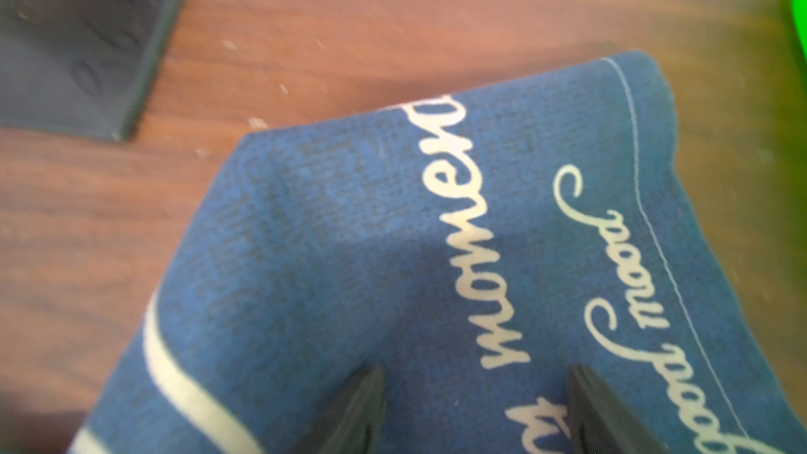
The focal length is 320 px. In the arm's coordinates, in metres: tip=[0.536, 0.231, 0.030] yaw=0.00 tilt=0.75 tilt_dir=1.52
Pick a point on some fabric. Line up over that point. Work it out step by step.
Fabric: at (464, 239)
Spot straight below the gripper: (453, 383)
Offset right in the picture ≈ 0.003 m
Offset up in the picture ≈ 0.040 m
Picture right, in the arm's axes = (cos(yaw), sin(yaw)) = (cos(0.00), sin(0.00)) = (1.000, 0.000)
Picture up, in the arm's axes = (-sin(yaw), cos(yaw)) = (0.000, 1.000)
Move = offset right · picture right + offset up · picture up = 0.003 · (1.000, 0.000) + 0.040 · (0.000, 1.000) = (0.003, 0.040) m
Goal = tip + move = (0.536, 0.231) + (0.003, 0.040) = (0.539, 0.271) m
Distance to move = √(0.003² + 0.040²) = 0.040 m
Lined up before the move (within 0.02 m)? 0.040 ≥ 0.02, so no
